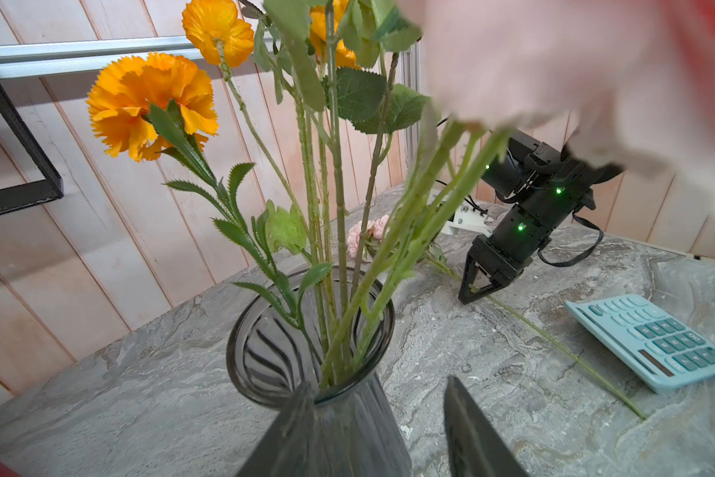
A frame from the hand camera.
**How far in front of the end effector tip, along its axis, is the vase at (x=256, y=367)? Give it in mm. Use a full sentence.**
Moving straight along its axis, the tool tip reaches the level of the vase at (x=256, y=367) after 48 mm.

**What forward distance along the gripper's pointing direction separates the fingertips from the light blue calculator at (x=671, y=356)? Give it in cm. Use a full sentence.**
The forward distance from the fingertips along the approach axis to the light blue calculator at (x=671, y=356) is 16.4 cm.

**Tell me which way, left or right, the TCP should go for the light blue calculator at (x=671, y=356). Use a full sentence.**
For alignment with the light blue calculator at (x=671, y=356), the direction of travel is right.

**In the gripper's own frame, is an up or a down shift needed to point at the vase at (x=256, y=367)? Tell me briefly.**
Shift down.

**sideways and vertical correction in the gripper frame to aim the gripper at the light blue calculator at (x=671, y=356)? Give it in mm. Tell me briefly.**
You'd move 333 mm right and 181 mm down.

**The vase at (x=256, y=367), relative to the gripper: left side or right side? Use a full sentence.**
Compared with the jaws, the vase at (x=256, y=367) is off to the left.

